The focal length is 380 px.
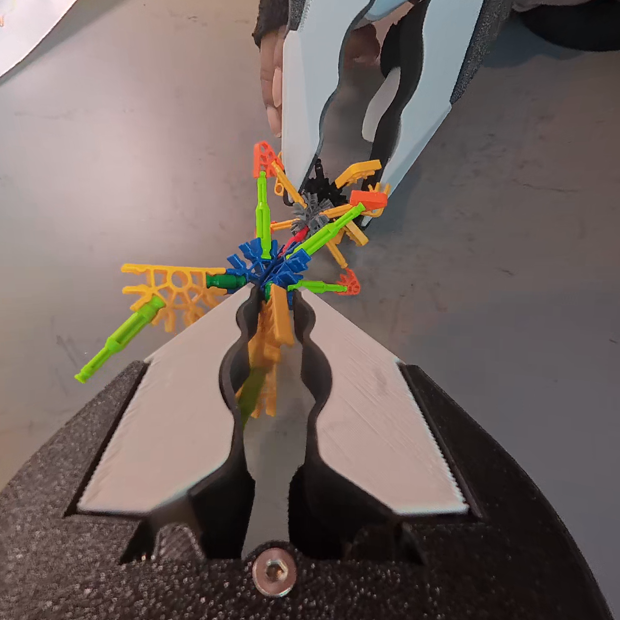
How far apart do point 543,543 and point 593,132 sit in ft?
0.929

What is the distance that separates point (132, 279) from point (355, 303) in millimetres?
117

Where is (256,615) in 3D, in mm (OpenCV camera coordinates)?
(-7, 39, 45)

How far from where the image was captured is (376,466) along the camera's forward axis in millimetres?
71

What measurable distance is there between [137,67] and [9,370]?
0.227m

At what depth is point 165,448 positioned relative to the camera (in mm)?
71

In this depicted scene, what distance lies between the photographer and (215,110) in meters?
0.256

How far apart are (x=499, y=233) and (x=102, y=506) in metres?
0.224

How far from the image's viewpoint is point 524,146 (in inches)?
9.92

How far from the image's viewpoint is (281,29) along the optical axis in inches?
7.34

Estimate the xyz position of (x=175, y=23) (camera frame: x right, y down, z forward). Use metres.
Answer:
(-0.105, -0.218, 0.298)

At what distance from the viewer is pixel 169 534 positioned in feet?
0.183

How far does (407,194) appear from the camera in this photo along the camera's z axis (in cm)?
23.0

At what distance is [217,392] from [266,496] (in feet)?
0.293

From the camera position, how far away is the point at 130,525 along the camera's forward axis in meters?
0.057

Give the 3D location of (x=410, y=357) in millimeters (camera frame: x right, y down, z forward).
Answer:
(47, 24, 184)

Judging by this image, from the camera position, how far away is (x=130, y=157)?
0.768ft
